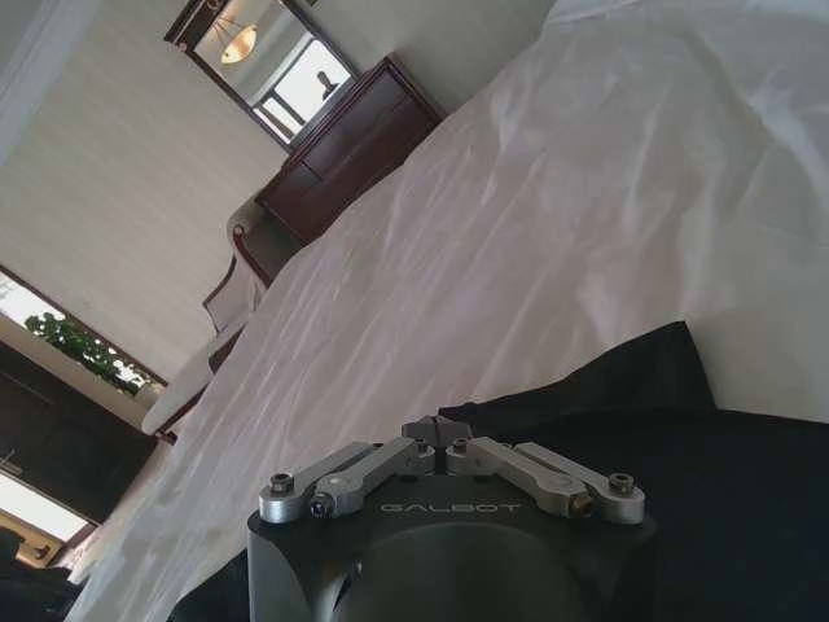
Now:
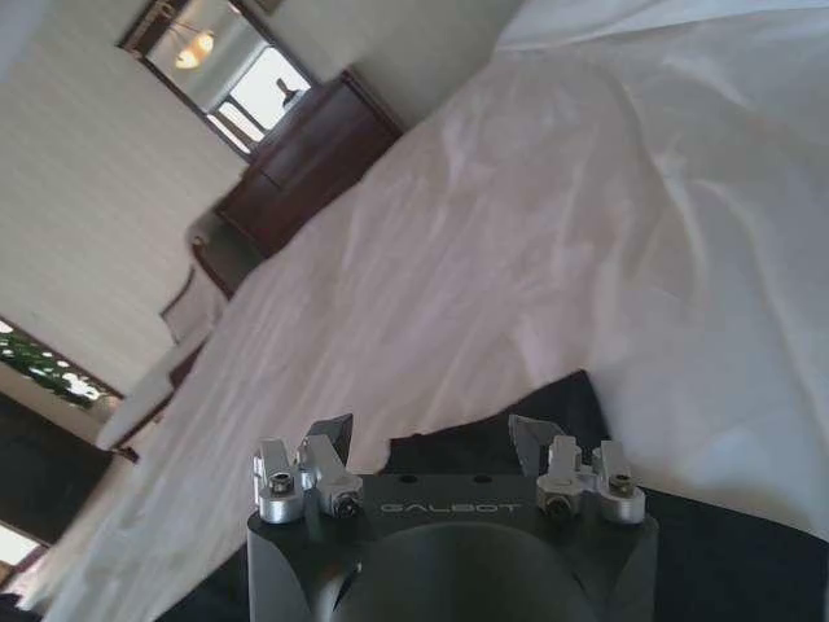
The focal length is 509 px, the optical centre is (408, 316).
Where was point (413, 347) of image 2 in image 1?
[463, 316]
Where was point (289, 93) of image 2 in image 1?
[330, 86]
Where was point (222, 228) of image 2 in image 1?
[262, 218]
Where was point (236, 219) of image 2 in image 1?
[276, 209]
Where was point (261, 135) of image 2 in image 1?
[301, 127]
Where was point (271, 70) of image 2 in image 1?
[313, 63]
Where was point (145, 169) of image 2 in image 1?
[190, 160]
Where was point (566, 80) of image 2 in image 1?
[629, 38]
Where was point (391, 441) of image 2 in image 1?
[441, 410]
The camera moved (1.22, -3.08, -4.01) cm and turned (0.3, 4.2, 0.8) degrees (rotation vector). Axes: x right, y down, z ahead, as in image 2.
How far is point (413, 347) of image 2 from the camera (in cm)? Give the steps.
In image 1: (463, 316)
Lens distortion: small
Without the rotation = (463, 316) rotated by (-0.3, -4.2, -0.8) degrees = (425, 318)
Shift in y = 318 - 347 = -29 px
Pixels from centre = 318 - 316 = 2 px
Depth = (focal length · move down - pixels from centre · move ahead) / shift = (509 · (-3.08) - 2 · (-4.01)) / (-29) = (-1567.72 - (-8.02)) / (-29) = -1559.7 / (-29) = 53.8 cm
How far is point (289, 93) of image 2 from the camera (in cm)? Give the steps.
In image 1: (330, 86)
Lens distortion: small
Without the rotation = (330, 86) rotated by (-0.3, -4.2, -0.8) degrees = (288, 87)
Shift in y = 87 - 93 = -6 px, too small to triangulate
Depth by eye ≈ 314.6 cm
